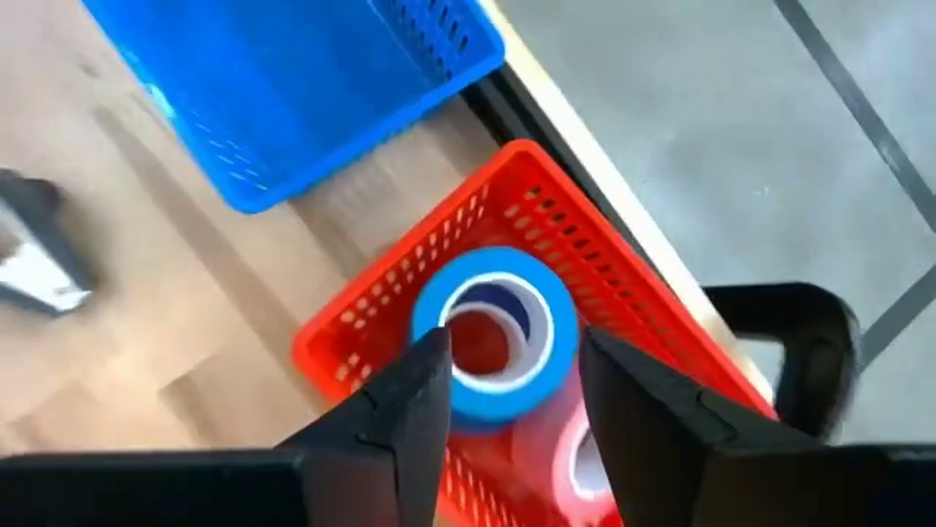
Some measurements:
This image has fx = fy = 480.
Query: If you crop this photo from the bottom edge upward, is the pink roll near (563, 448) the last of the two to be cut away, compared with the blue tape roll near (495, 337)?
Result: no
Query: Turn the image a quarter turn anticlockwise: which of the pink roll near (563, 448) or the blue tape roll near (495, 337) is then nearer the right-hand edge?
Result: the pink roll
